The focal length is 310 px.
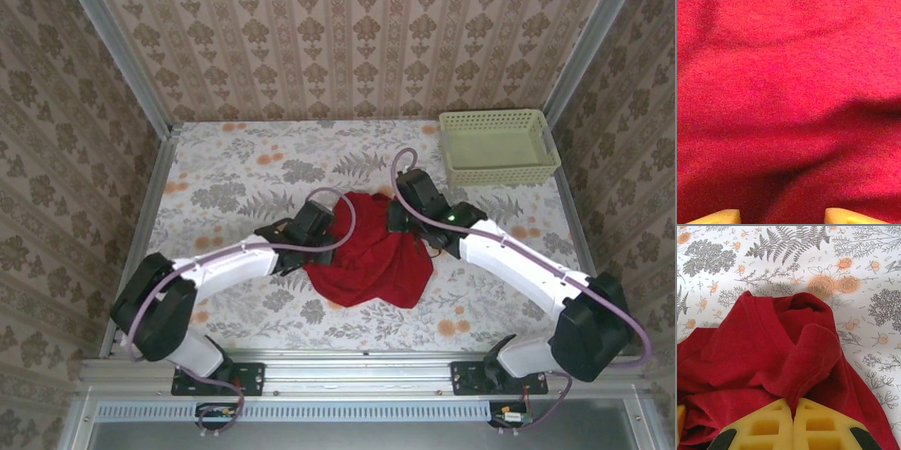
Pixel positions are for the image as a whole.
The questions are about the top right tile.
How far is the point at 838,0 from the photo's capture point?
108 mm

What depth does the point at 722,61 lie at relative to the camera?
10.5 cm

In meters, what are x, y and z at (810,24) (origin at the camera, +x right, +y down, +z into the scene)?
(0.008, -0.031, 0.108)

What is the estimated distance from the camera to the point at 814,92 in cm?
10.0

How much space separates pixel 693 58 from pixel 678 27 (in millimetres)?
23

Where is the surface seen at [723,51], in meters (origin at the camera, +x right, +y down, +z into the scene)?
(-0.023, -0.022, 0.109)

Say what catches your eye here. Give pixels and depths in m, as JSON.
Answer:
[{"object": "red cloth", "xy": [838, 39], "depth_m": 0.105}]

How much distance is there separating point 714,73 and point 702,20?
3.5 centimetres

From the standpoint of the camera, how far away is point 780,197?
0.100 m

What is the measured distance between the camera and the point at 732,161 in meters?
0.097

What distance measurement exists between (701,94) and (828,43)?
46 millimetres

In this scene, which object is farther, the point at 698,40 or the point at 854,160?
the point at 698,40

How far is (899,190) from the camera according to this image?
0.099 meters

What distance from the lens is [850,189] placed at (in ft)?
0.325

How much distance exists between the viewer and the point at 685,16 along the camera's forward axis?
126mm
